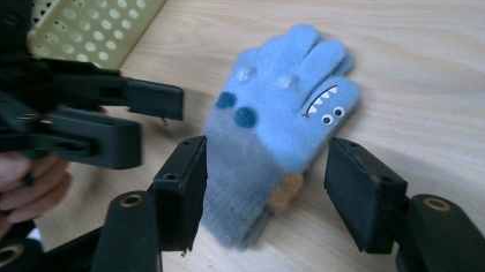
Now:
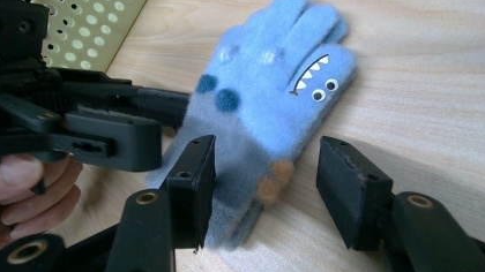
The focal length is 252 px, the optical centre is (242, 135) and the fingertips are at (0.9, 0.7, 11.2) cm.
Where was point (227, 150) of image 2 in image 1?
[242, 160]
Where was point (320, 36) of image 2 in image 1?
[330, 68]
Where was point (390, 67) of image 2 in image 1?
[388, 100]
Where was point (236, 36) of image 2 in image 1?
[253, 58]
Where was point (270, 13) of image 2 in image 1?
[286, 42]
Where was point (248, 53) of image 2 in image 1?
[265, 76]
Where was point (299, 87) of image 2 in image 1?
[311, 111]
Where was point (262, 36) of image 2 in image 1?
[278, 62]
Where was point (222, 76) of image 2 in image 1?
[240, 95]
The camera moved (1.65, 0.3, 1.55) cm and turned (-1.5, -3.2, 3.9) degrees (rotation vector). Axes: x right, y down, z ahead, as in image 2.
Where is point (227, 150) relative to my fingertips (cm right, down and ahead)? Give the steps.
In image 1: (242, 160)
Lens distortion: small
Without the rotation = (242, 160) rotated by (1.5, 3.2, -3.9) degrees = (258, 153)
Disparity in x = 258 − 227 = 31 px
Pixels from centre = 258 − 242 = 16 px
Depth = (focal length × move right − pixels from centre × move ahead) ÷ disparity = (252 × 1.65 − 16 × 1.55) ÷ 31 = (415.8 − 24.8) ÷ 31 = 391 ÷ 31 = 12.6 cm
Right of the camera = (x − centre x) × depth ÷ focal length = (227 − 242) × 12.6 ÷ 252 = -0.8 cm
Down from the camera = (y − centre y) × depth ÷ focal length = (150 − 135) × 12.6 ÷ 252 = 0.8 cm
Offset = (right, down, depth) − fingertips = (-0.8, 0.8, 12.6) − (0.9, 0.7, 11.2) = (-1.7, 0.1, 1.4) cm
Between the fingers? maybe
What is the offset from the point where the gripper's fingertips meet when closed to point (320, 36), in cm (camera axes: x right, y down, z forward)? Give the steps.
In image 1: (330, 68)
Lens distortion: small
Without the rotation = (330, 68) rotated by (1.5, 3.2, -3.9) degrees = (342, 53)
Disparity in x = 342 − 320 = 22 px
Pixels from centre = 342 − 242 = 100 px
Depth = (focal length × move right − pixels from centre × move ahead) ÷ disparity = (252 × 1.65 − 100 × 1.55) ÷ 22 = (415.8 − 155) ÷ 22 = 260.8 ÷ 22 = 11.9 cm
Right of the camera = (x − centre x) × depth ÷ focal length = (320 − 242) × 11.9 ÷ 252 = 3.7 cm
Down from the camera = (y − centre y) × depth ÷ focal length = (36 − 135) × 11.9 ÷ 252 = -4.7 cm
Offset = (right, down, depth) − fingertips = (3.7, -4.7, 11.9) − (0.9, 0.7, 11.2) = (2.8, -5.4, 0.7) cm
Between the fingers? no
